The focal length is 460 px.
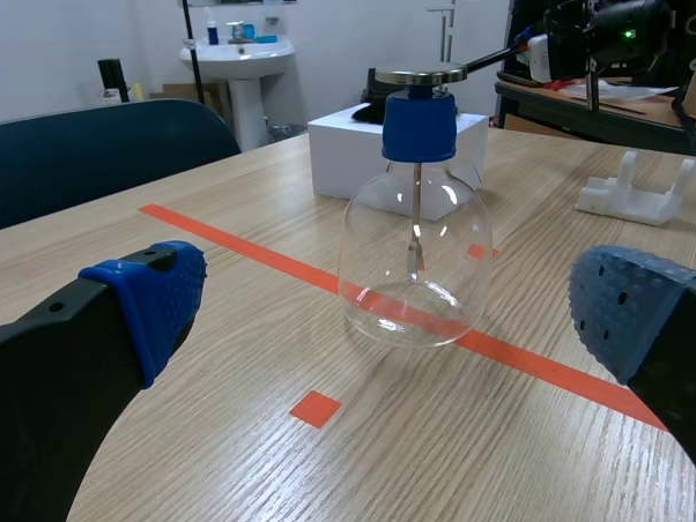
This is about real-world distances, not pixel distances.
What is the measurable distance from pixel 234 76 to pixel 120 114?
1.743 meters

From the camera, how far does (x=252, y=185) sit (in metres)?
0.538

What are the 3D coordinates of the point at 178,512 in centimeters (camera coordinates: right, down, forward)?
(-7.2, 10.7, 18.9)

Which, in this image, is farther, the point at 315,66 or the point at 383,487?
the point at 315,66

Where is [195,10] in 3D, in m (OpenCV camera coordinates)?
(-0.762, -1.257, 2.271)

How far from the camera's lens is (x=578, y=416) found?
0.232 m

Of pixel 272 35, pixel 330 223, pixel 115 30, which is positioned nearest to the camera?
pixel 330 223

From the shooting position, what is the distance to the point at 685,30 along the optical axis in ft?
1.322

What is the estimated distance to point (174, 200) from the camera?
0.500 metres

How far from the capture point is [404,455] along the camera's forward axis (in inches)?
8.40

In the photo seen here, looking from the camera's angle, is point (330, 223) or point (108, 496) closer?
point (108, 496)

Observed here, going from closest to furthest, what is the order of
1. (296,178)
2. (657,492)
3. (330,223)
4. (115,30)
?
(657,492)
(330,223)
(296,178)
(115,30)

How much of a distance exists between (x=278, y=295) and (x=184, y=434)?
5.10 inches

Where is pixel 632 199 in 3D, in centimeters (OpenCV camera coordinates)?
(28.3, -6.2, 45.1)

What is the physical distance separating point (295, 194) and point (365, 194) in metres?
0.267

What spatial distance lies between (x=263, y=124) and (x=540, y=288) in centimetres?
228.1

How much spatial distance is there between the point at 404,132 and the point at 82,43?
6.922 feet

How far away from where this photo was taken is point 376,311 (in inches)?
10.04

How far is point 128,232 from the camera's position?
429 millimetres

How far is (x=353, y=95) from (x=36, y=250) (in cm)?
238.5

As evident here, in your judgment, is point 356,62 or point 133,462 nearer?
point 133,462

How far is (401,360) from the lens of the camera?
0.271 meters

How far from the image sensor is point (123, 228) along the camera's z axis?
0.437 meters
